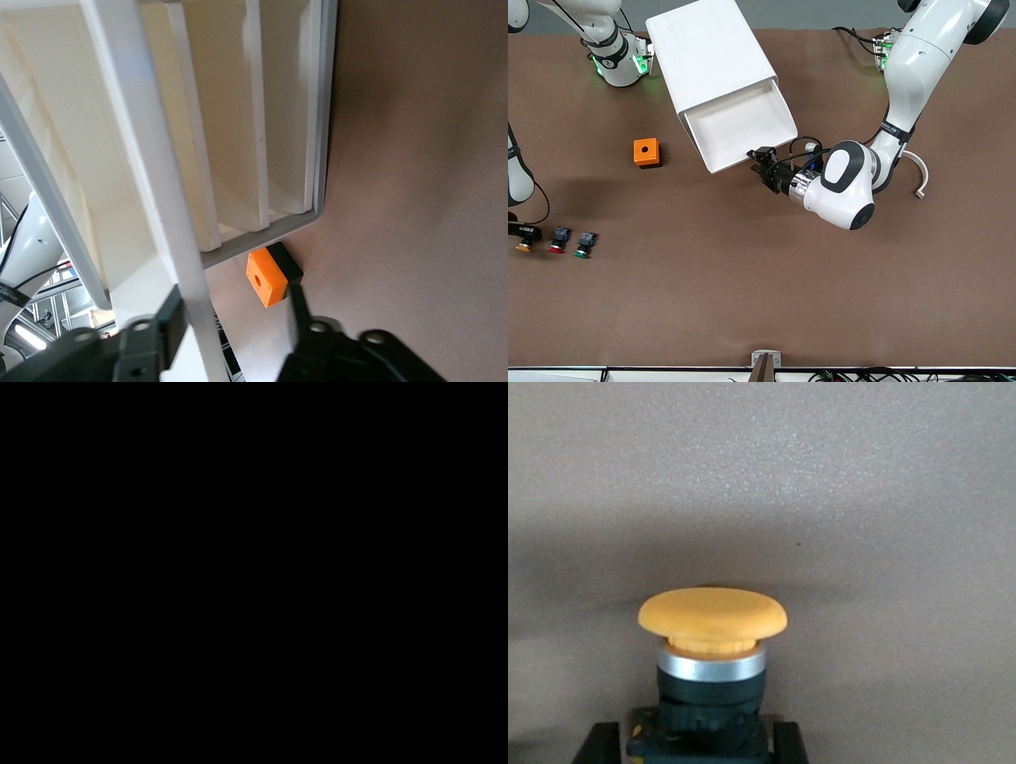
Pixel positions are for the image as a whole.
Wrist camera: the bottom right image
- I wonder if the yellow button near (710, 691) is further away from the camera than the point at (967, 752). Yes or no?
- No.
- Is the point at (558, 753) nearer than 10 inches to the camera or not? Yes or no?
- Yes.
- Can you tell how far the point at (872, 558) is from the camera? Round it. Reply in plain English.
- Looking through the camera, the point at (872, 558) is about 7 inches away.
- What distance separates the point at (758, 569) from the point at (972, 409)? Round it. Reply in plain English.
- Taking depth into account, the point at (758, 569) and the point at (972, 409) are 3 inches apart.
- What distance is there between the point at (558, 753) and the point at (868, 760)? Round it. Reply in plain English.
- The point at (558, 753) and the point at (868, 760) sit about 4 inches from each other.
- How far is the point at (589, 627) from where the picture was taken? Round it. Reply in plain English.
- From the viewpoint of this photo, the point at (589, 627) is 6 inches away.
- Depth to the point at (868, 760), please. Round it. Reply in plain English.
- Seen from the camera, the point at (868, 760) lies at a depth of 7 inches.
